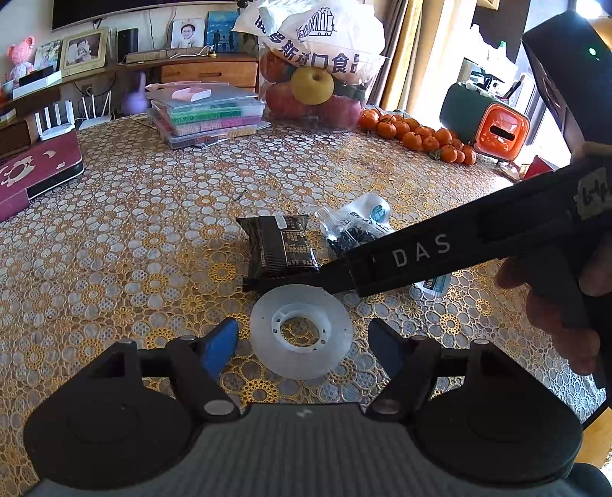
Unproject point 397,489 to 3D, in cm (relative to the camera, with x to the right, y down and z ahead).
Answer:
(1.6, 4.1, 3.5)

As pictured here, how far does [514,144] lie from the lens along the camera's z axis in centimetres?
50.8

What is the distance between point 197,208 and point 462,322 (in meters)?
0.243

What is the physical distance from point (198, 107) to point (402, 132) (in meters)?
0.354

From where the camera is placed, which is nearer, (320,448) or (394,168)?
(320,448)

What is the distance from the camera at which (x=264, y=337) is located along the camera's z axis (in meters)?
0.151

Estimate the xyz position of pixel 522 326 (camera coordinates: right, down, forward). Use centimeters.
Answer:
(19.9, 6.5, 19.8)

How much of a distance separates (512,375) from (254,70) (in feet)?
5.208

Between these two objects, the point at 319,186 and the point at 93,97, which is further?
the point at 93,97

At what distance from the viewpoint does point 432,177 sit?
38.1 cm

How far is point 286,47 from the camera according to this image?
0.336 metres

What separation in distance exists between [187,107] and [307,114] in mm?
195

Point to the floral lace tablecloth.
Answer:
[152,228]

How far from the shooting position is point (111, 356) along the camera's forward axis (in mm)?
75

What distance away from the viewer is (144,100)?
1.188 meters

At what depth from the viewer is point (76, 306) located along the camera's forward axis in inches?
5.89

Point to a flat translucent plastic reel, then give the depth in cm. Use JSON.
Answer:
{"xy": [301, 331], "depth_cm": 17.1}

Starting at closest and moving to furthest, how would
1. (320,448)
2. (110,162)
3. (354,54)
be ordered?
(320,448) < (110,162) < (354,54)

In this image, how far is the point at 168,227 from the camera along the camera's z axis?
220 millimetres
